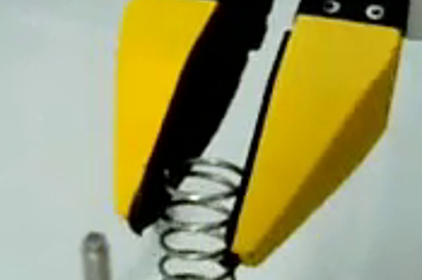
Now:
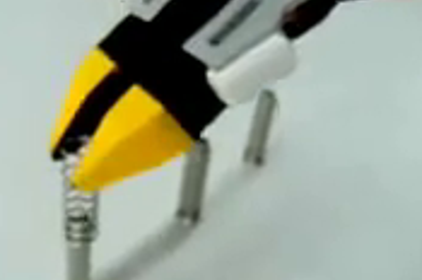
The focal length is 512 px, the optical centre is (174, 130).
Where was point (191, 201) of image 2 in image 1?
out of view
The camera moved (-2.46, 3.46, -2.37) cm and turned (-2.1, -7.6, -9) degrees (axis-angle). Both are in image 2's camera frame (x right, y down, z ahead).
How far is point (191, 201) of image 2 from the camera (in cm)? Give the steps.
Match in image 1: out of view, so can't triangulate
Depth by eye ≈ 31.9 cm
